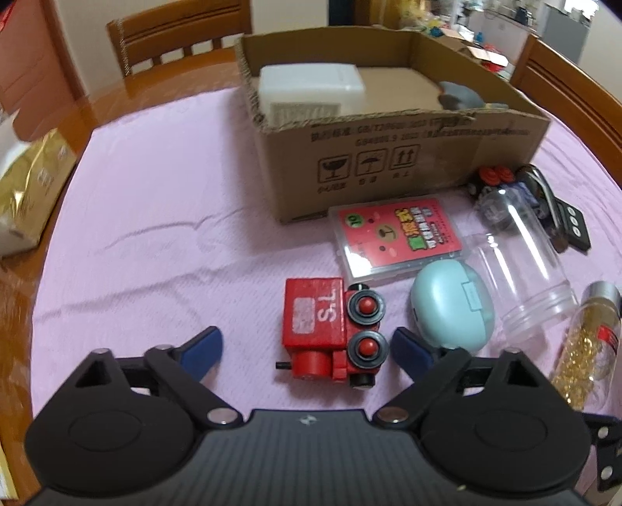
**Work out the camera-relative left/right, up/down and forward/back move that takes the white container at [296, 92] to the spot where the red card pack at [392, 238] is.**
right by 61 mm; down by 112 mm; back by 14 mm

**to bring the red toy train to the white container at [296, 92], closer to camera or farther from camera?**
farther

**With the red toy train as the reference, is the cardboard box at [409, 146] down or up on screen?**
up

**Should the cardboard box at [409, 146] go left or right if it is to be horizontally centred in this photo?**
left

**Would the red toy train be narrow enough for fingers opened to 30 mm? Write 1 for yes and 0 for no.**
0

